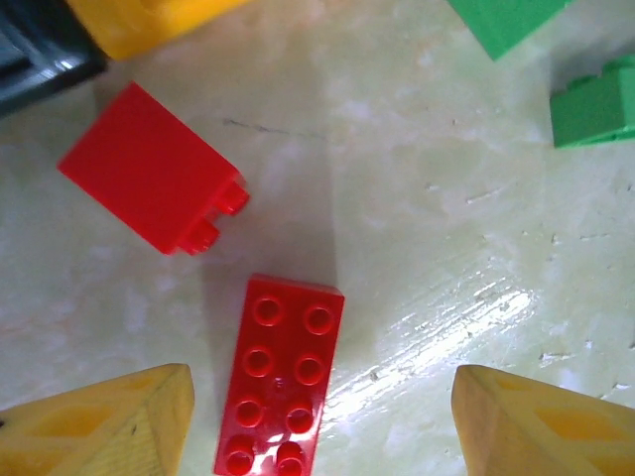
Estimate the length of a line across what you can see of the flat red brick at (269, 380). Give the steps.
True size: about 3.1 cm
Edges: (231, 373), (327, 391)
Size in the image = sqrt((327 - 231)^2 + (391 - 373)^2) = 98 px
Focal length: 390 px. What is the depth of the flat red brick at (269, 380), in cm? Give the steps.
Depth = focal length * true size / size in the image = 390 * 3.1 / 98 = 12.3 cm
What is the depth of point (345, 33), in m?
0.14
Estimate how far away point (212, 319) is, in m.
0.14
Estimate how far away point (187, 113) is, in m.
0.14
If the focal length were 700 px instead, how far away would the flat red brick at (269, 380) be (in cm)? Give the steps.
Depth = focal length * true size / size in the image = 700 * 3.1 / 98 = 22.1 cm
